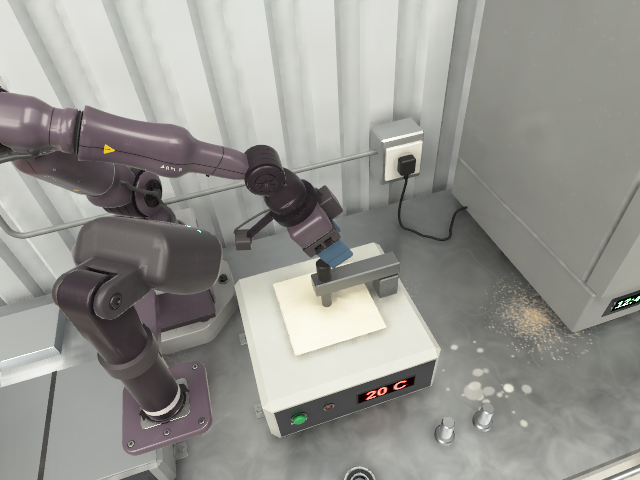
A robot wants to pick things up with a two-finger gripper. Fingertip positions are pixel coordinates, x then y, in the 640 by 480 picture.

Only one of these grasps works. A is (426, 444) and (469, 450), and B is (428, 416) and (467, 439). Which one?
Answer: B

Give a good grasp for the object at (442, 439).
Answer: [[430, 430], [461, 432]]

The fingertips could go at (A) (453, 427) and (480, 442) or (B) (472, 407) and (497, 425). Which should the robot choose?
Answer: B

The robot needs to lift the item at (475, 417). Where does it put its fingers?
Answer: [[471, 410], [496, 424]]

